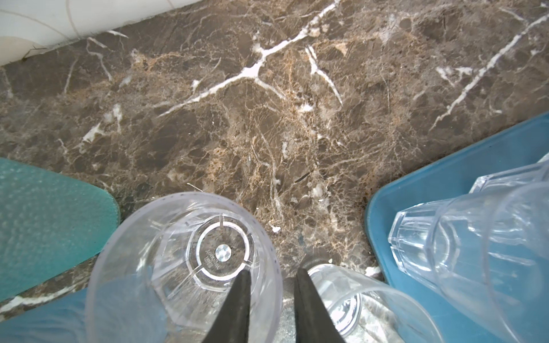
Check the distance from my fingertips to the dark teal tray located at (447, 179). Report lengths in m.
Around 0.202 m to the dark teal tray located at (447, 179).
